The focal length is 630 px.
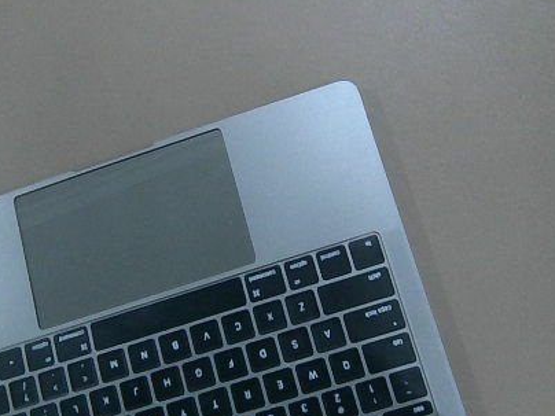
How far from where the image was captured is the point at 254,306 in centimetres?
35.4

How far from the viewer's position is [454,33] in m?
0.375

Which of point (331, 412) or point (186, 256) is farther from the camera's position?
point (186, 256)

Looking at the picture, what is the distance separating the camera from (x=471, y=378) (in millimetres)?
334

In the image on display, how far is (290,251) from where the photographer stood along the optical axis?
0.357 meters

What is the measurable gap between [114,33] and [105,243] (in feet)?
0.455

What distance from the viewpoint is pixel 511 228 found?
13.63 inches

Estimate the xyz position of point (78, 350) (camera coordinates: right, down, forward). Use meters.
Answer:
(-0.115, 0.083, 0.369)

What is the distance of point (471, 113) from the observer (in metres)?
0.364

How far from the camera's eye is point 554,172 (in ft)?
1.142

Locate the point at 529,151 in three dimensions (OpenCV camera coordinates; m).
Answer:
(0.141, -0.032, 0.353)

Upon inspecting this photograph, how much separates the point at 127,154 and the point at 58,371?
134 millimetres

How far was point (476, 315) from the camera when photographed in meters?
0.341

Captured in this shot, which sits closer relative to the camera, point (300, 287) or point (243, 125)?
point (300, 287)

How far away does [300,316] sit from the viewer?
34.9cm

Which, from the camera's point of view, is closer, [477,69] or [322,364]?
[322,364]

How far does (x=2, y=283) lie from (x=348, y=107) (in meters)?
0.232

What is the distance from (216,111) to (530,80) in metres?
0.185

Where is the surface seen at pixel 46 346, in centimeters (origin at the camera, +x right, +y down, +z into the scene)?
(-13.5, 8.1, 37.3)

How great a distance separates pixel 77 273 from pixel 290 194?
13.5 cm

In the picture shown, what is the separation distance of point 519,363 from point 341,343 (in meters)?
0.096
